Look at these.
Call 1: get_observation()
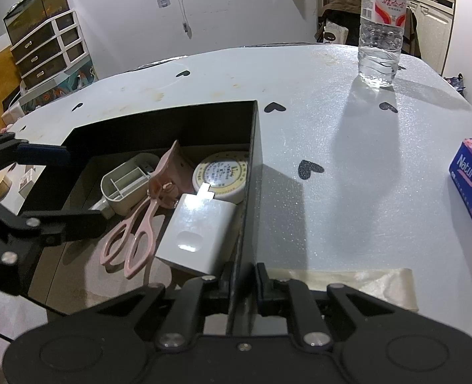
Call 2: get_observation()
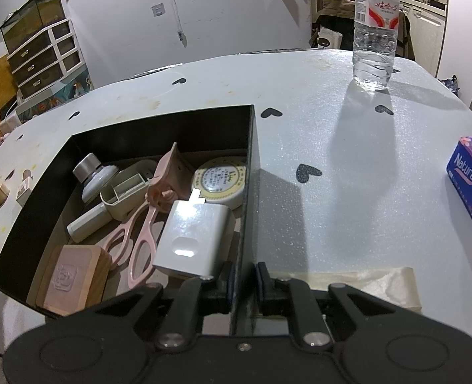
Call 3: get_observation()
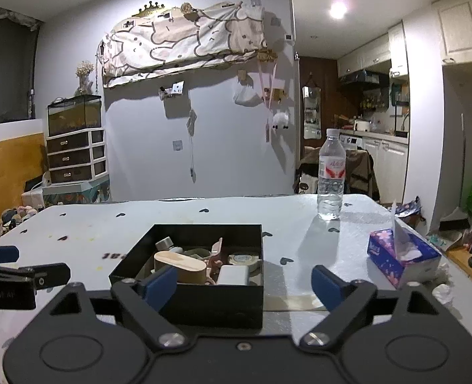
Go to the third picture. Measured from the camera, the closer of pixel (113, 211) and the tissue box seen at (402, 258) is the tissue box seen at (402, 258).
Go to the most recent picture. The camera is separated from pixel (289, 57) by 1191 mm.
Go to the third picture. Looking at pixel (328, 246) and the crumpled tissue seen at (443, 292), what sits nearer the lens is the crumpled tissue seen at (443, 292).
